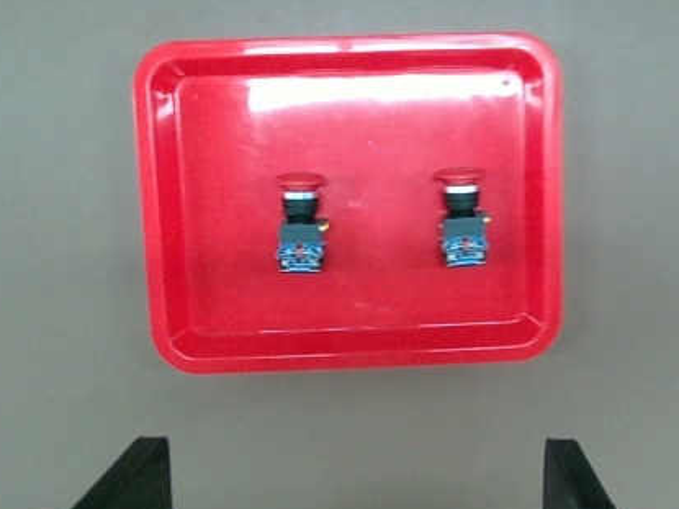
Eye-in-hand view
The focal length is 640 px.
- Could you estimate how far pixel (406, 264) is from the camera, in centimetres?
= 53.5
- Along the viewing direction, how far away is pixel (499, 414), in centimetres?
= 55.4
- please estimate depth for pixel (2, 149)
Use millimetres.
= 537
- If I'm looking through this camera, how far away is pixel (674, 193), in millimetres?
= 512
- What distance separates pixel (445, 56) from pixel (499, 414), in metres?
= 0.310
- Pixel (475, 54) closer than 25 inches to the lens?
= yep
